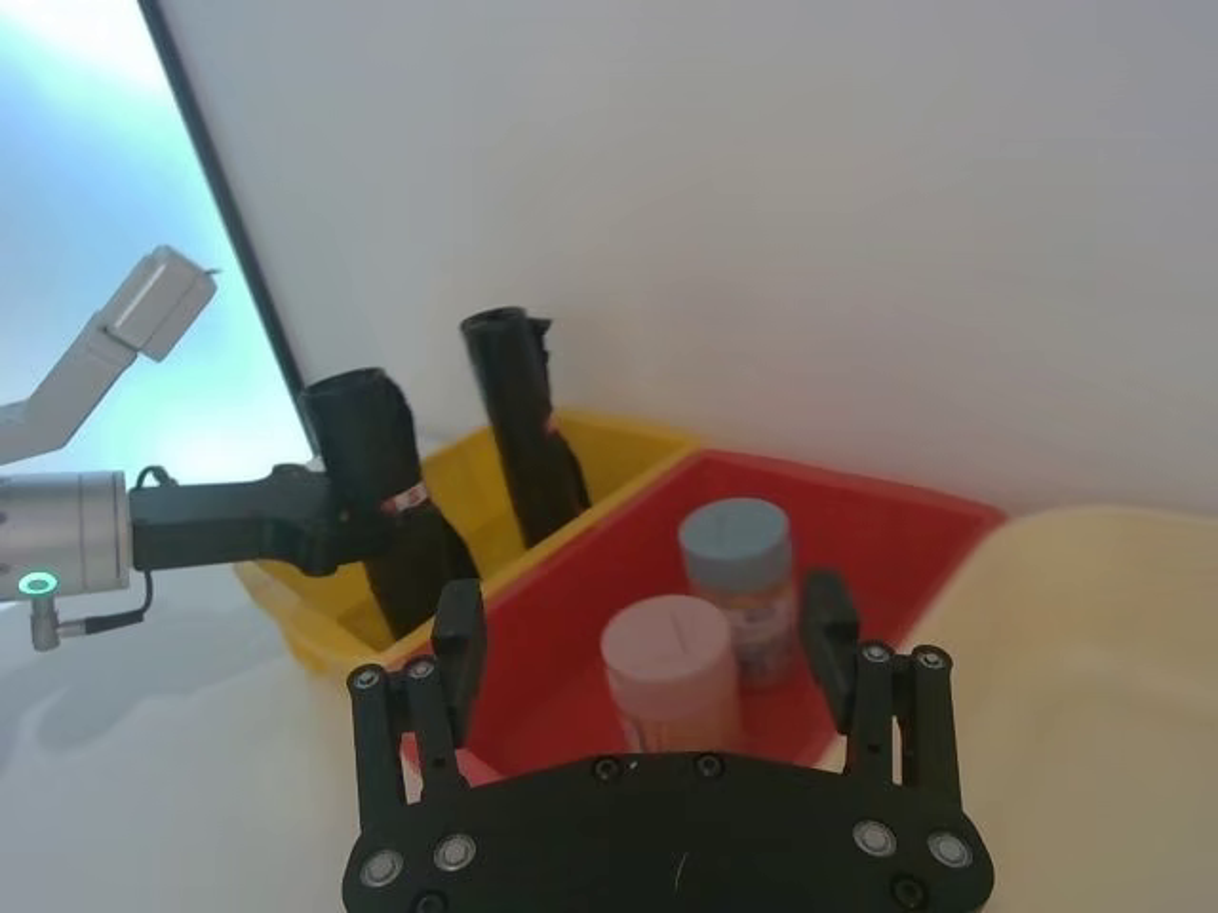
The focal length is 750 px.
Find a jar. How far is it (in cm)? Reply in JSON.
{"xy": [737, 537], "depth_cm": 32.2}
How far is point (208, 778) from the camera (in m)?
0.37
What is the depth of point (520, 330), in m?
0.41
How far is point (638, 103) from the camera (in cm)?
39.7
